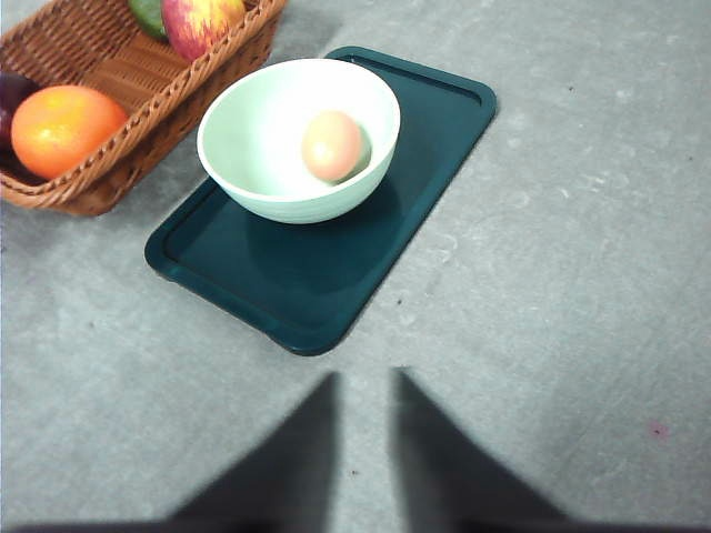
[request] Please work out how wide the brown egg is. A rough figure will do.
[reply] 4 centimeters
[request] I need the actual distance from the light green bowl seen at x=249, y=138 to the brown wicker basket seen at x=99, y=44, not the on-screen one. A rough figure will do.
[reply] 22 centimeters
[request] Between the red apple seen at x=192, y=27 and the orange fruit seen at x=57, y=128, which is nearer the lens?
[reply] the orange fruit
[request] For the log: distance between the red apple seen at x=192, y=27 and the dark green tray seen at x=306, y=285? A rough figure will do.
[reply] 24 centimeters
